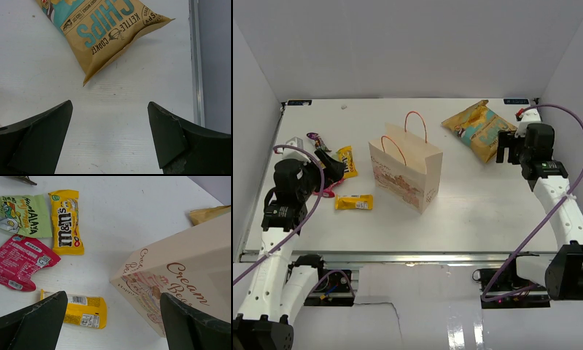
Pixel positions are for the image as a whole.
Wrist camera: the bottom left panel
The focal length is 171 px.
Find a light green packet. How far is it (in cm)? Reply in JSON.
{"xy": [25, 214], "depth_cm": 30.7}
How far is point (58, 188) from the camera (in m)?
0.360
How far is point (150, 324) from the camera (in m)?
0.427
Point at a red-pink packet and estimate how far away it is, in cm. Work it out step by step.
Pixel: (20, 261)
Edges: (3, 285), (40, 241)
Span in pixels = sqrt((40 - 3)**2 + (285 - 241)**2) = 57 px
Physical span ~ 9.8 cm
Distance = focal length * physical span / span in pixels = 171 * 9.8 / 57 = 29.4 cm
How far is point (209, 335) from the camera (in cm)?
6.8
